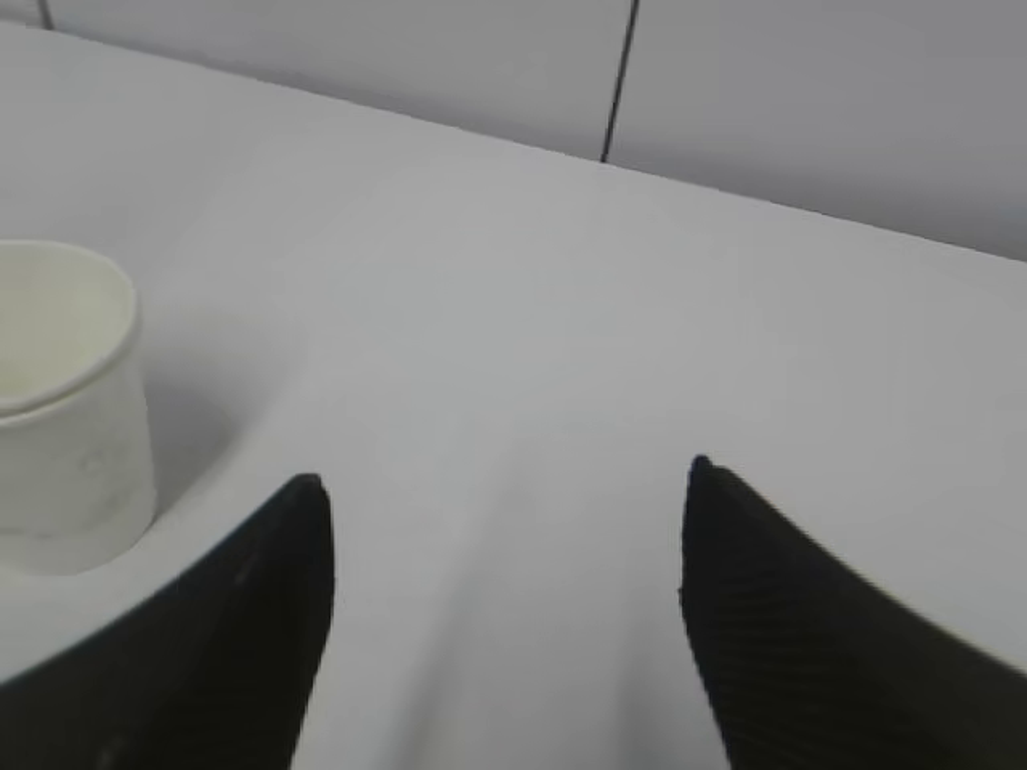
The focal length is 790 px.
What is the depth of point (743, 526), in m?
0.098
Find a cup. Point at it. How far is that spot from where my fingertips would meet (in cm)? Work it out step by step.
Where the fingertips would meet: pixel (509, 521), depth ≈ 12.1 cm
Cup: pixel (76, 457), depth ≈ 22.9 cm
Ahead = object depth − fingertip depth = 22.9 − 12.1 = 10.8 cm
Right of the fingertips ≈ -12.6 cm
Down from the fingertips ≈ 0.4 cm
Distance = √(ahead² + right² + down²) = √(10.8² + (-12.6)² + 0.4²) = 16.6 cm
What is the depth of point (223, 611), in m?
0.080
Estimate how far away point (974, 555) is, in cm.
31.2
